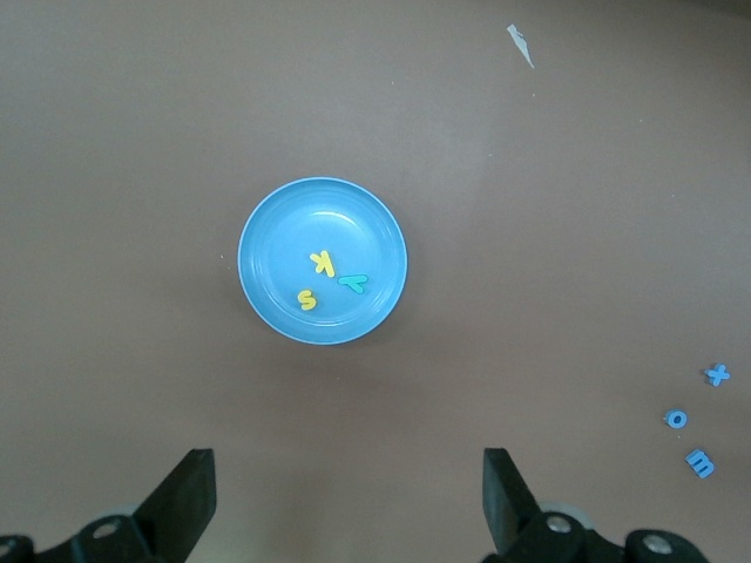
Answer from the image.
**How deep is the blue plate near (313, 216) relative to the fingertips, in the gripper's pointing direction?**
Around 39.2 centimetres

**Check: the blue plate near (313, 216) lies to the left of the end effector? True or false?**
True

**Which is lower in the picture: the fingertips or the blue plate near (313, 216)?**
The fingertips

